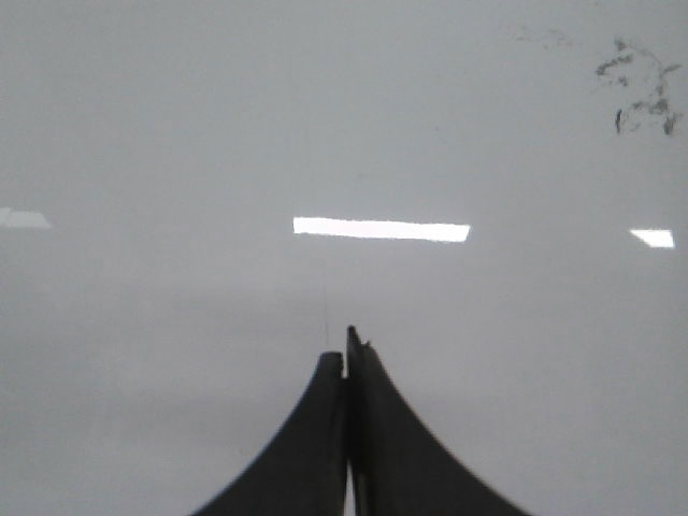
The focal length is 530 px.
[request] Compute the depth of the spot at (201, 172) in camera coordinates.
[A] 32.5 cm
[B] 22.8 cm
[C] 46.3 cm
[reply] A
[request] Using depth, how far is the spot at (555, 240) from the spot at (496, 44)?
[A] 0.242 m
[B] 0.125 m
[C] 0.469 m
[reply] B
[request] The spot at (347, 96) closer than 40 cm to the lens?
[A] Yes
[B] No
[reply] A
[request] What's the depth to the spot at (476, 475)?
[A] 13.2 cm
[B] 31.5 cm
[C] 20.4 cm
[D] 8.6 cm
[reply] B
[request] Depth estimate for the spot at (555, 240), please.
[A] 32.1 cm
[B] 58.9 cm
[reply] A
